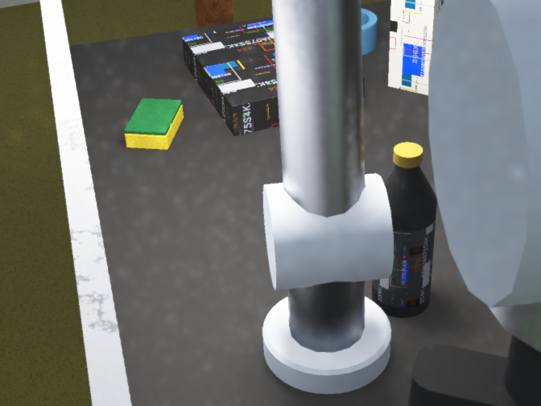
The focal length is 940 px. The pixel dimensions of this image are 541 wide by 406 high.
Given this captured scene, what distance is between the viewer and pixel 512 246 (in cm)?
27.5

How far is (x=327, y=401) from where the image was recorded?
97.2 cm

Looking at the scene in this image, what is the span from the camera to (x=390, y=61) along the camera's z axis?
1501 mm

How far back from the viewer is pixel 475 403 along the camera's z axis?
1.165ft

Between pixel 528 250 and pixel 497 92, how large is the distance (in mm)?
47

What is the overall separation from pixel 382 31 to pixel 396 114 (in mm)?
301

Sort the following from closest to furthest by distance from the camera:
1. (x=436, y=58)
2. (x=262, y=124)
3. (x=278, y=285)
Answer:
(x=436, y=58) < (x=278, y=285) < (x=262, y=124)

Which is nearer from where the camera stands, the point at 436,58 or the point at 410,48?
the point at 436,58

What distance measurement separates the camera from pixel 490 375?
1.211 ft

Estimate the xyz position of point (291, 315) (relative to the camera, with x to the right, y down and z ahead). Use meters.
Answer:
(0.022, 0.117, 0.983)

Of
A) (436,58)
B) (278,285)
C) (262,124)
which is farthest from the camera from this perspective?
(262,124)

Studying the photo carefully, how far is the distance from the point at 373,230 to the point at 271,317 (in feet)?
0.635

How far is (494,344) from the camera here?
40.60 inches

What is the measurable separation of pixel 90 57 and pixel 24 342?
84.4 centimetres

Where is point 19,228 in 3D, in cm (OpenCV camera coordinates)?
(-69.1, 7.0, 259.0)

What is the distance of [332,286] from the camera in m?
0.930

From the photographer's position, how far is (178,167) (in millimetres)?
1353

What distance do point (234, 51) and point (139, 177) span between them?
0.321m

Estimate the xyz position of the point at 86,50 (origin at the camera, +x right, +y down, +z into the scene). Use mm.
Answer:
(-330, -273, 1686)

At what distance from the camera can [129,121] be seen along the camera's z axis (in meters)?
1.405

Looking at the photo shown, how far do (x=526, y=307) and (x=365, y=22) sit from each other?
139.1cm

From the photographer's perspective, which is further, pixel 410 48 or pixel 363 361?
pixel 410 48
